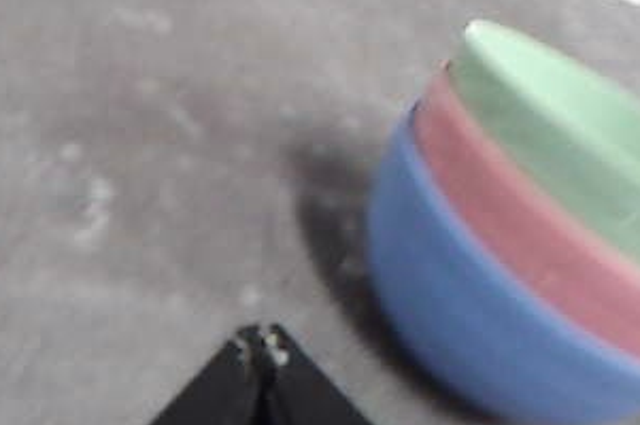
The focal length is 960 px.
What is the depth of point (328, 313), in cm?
38.1
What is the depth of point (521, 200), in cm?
30.6
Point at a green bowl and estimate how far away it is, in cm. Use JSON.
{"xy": [615, 162], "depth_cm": 29.2}
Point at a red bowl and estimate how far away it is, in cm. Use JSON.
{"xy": [553, 256], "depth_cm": 30.5}
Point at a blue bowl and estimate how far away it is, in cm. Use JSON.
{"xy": [479, 330], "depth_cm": 32.6}
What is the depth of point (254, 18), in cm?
55.7
